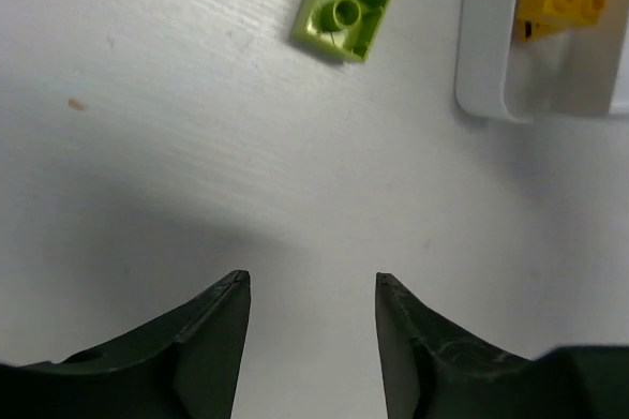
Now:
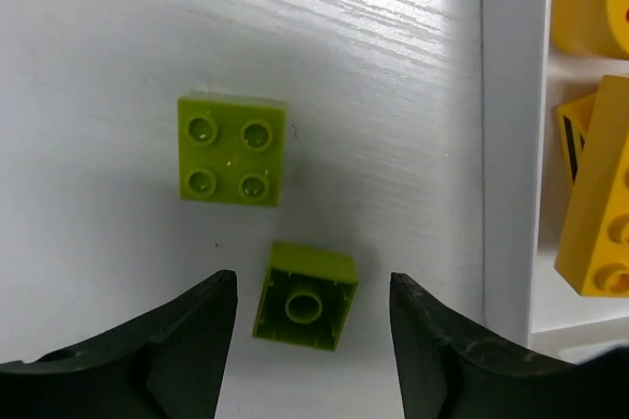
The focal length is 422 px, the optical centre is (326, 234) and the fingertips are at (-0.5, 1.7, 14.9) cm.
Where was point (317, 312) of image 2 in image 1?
[358, 16]
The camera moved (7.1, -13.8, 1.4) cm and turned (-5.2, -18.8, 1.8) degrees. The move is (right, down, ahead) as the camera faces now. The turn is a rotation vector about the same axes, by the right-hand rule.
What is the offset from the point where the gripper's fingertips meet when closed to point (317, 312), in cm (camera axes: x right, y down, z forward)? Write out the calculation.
In image 1: (358, 16)
Lens distortion: small
Corrected for the turn = (358, 16) rotated by (5.2, 18.8, -1.8) degrees = (504, -60)
Parallax in y = -60 - 312 = -372 px
Pixels from centre = -60 - 234 = -294 px
Depth = (focal length * move down - pixels from centre * move ahead) / parallax = (422 * (-13.8) - (-294) * 1.4) / (-372) = (-5823.6 - (-411.6)) / (-372) = -5412 / (-372) = 14.5 cm
Right of the camera = (x - centre x) * depth / focal length = (317 - 326) * 14.5 / 422 = -0.3 cm
Down from the camera = (y - centre y) * depth / focal length = (312 - 234) * 14.5 / 422 = 2.7 cm
From the fingertips = (right, down, depth) - fingertips = (-0.3, 2.7, 14.5) - (-0.5, 1.7, 14.9) = (0.2, 1.0, -0.4) cm
Between the fingers? yes
